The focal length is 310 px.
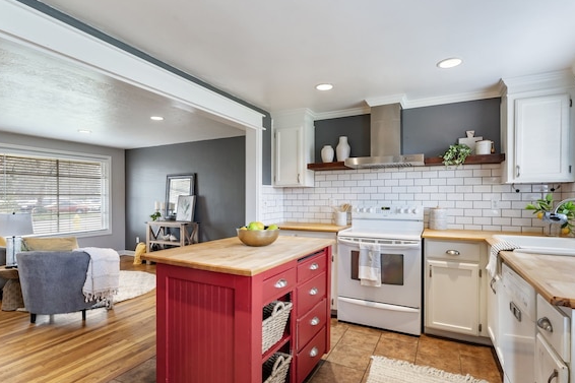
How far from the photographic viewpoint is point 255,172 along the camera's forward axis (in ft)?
11.8

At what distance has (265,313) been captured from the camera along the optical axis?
1812mm

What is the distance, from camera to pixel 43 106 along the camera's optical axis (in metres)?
3.47

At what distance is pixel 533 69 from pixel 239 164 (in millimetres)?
3997

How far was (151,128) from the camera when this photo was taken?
4.68 meters

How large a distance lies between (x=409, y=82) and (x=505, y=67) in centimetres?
71

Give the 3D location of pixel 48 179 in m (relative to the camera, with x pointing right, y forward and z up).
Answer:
(-4.30, 5.48, 0.22)

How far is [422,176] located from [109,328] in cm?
356

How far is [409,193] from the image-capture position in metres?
3.49

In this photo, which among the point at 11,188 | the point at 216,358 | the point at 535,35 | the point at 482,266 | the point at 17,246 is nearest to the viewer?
the point at 216,358

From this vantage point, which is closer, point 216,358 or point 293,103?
point 216,358

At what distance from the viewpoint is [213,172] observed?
562 centimetres

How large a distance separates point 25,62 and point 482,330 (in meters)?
4.24

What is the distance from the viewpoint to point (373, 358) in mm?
2432

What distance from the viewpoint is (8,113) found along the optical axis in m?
3.75

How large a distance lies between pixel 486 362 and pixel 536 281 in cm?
152

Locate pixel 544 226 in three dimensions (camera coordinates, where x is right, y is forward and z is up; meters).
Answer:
(2.35, 2.92, -0.32)

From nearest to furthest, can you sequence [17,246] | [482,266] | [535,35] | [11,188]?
1. [535,35]
2. [482,266]
3. [17,246]
4. [11,188]

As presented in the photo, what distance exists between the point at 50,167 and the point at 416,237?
611 cm

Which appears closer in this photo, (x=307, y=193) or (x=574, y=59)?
(x=574, y=59)

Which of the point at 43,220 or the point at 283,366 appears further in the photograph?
the point at 43,220

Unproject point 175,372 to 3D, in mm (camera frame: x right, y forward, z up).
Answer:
(-589, 1609, -948)

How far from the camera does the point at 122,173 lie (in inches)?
263
